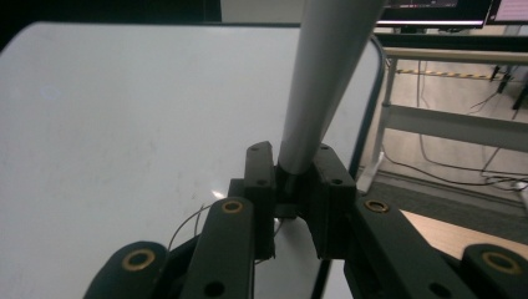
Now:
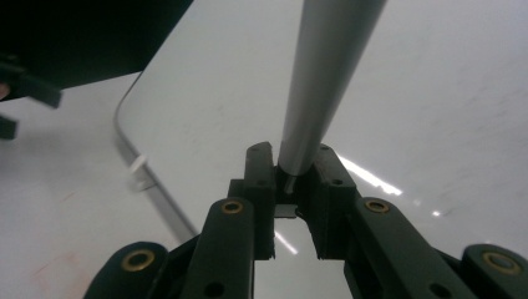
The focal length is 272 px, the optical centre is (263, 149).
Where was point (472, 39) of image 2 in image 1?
[192, 138]
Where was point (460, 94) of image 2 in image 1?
[180, 202]
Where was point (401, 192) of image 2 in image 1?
out of view
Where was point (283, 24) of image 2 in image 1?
[43, 126]
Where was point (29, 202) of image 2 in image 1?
out of view
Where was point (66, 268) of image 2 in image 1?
out of view
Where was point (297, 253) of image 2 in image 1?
out of view
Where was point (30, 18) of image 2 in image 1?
out of view
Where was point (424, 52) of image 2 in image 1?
[155, 155]
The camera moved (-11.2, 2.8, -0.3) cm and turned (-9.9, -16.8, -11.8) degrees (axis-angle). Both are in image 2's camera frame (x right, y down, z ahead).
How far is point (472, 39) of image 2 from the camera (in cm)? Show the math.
Match in image 1: (192, 138)
Lens distortion: small
Corrected for the turn = (192, 138) rotated by (9.9, 16.8, 11.8) degrees = (281, 85)
Parallax in x = 281 − 472 = -191 px
Pixels from centre = 281 − 263 = 18 px
Depth = (focal length × move right − pixels from centre × move ahead) / parallax = (272 × (-11.2) − 18 × (-0.3)) / (-191) = (-3046.4 − (-5.4)) / (-191) = -3041 / (-191) = 15.9 cm
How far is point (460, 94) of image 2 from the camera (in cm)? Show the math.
Match in image 1: (180, 202)
Lens distortion: small
Corrected for the turn = (180, 202) rotated by (9.9, 16.8, 11.8) degrees = (259, 144)
Parallax in x = 259 − 460 = -201 px
Pixels from centre = 259 − 263 = -4 px
Depth = (focal length × move right − pixels from centre × move ahead) / parallax = (272 × (-11.2) − (-4) × (-0.3)) / (-201) = (-3046.4 − 1.2) / (-201) = -3047.6 / (-201) = 15.2 cm
